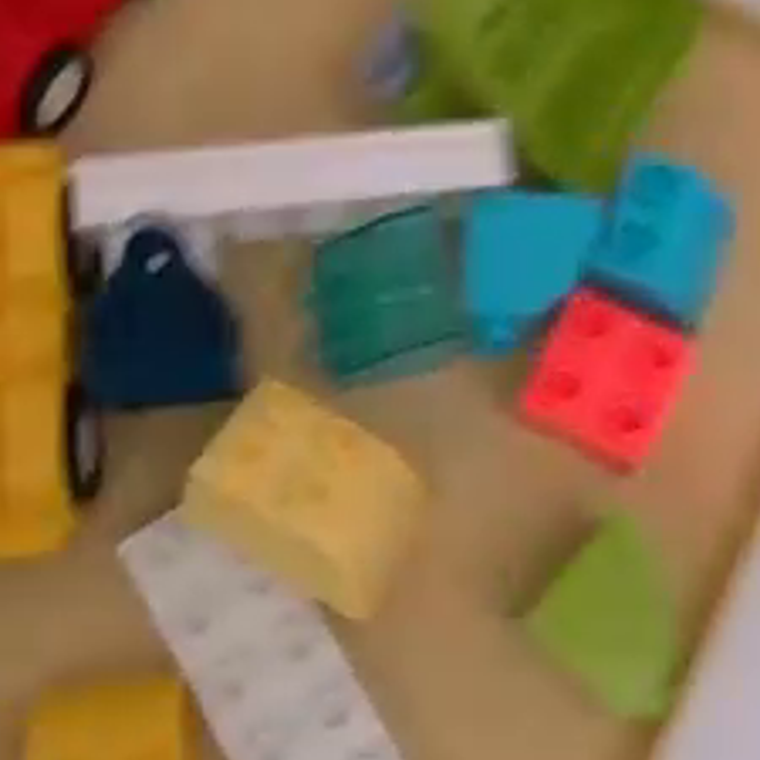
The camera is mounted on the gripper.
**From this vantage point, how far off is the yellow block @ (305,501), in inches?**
~11.2 in.

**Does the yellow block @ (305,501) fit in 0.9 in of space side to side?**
No.

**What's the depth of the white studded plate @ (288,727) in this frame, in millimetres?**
~291 mm.

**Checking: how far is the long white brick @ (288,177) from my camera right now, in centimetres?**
~30.0 cm.

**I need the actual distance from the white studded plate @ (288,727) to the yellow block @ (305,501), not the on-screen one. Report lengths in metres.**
~0.052 m.

